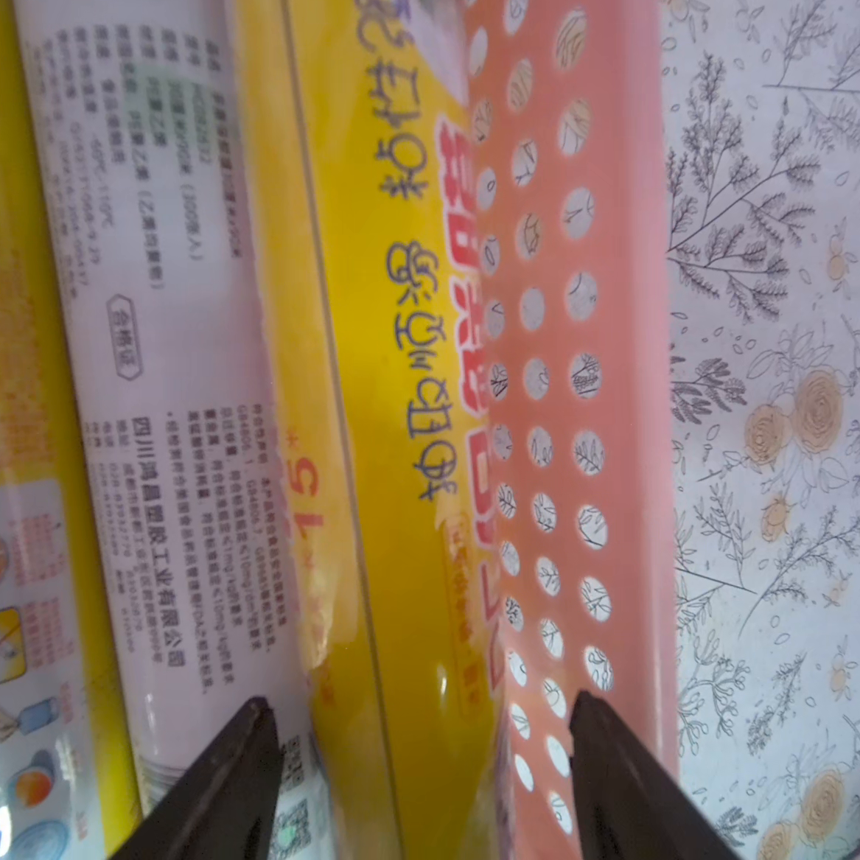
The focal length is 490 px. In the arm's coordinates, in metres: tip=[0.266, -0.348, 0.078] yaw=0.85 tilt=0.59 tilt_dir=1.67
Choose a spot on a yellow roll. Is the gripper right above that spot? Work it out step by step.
Yellow roll: at (393, 435)
Spot straight below the gripper: (433, 710)
Gap right in the picture ~ -0.010 m
Gap up in the picture ~ 0.051 m
Picture right, in the arm's axes = (cos(yaw), sin(yaw)) = (cos(0.85), sin(0.85)) = (0.660, 0.751)
Picture up, in the arm's axes = (-sin(yaw), cos(yaw)) = (-0.751, 0.660)
Move = gap right * picture right + gap up * picture up = -0.010 * (0.660, 0.751) + 0.051 * (-0.751, 0.660) = (-0.045, 0.026) m
New position = tip + move = (0.266, -0.348) + (-0.045, 0.026) = (0.221, -0.322) m
Distance to move = sqrt((-0.045)**2 + 0.026**2) = 0.052 m
Lined up (within 0.02 m)? 0.052 >= 0.02, so no
